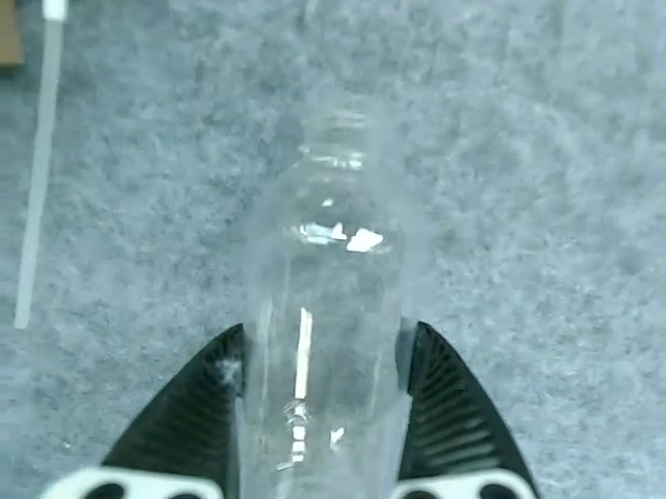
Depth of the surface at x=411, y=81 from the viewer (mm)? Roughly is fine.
It's about 112 millimetres away.
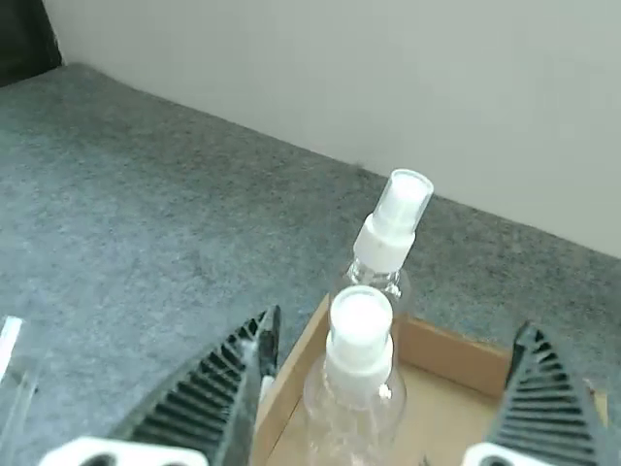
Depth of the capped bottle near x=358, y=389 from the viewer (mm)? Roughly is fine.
It's about 144 millimetres away.
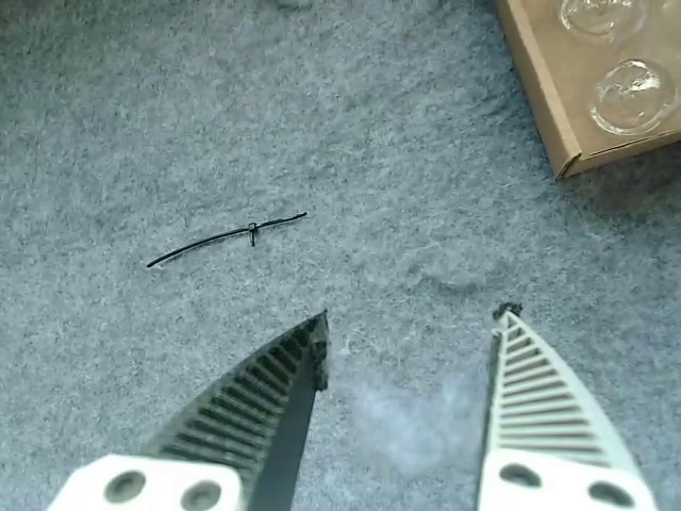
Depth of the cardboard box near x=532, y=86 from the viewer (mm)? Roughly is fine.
It's about 230 millimetres away.
